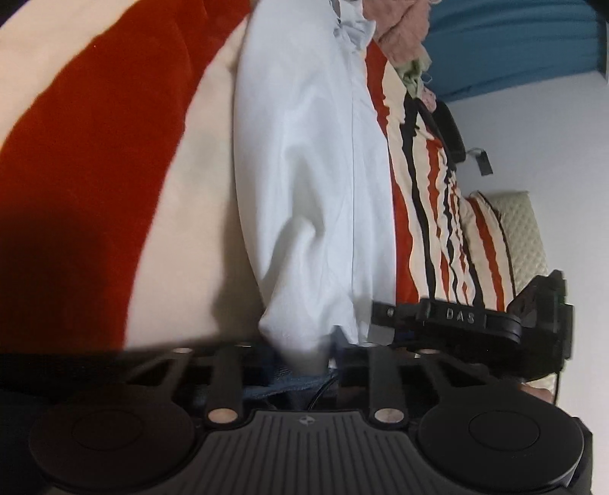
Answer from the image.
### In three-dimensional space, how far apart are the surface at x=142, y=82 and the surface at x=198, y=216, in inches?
3.3 inches.

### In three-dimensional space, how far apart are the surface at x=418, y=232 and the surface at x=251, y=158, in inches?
17.2 inches.

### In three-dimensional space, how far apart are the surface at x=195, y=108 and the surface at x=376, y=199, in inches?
8.1 inches.

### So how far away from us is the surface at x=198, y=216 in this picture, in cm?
14.1 centimeters.

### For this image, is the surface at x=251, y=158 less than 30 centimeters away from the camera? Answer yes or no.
Yes.

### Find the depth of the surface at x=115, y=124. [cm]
10.0 centimeters.

